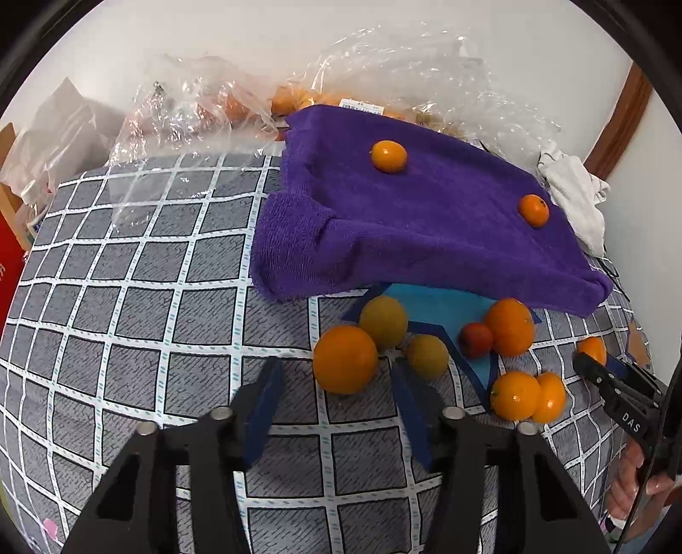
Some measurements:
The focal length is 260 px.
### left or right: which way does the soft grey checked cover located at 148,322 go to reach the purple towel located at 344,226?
right

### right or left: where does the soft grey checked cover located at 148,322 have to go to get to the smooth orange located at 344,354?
right

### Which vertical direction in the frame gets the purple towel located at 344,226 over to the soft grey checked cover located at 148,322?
down

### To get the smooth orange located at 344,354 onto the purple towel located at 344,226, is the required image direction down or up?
up

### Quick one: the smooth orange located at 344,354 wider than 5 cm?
No

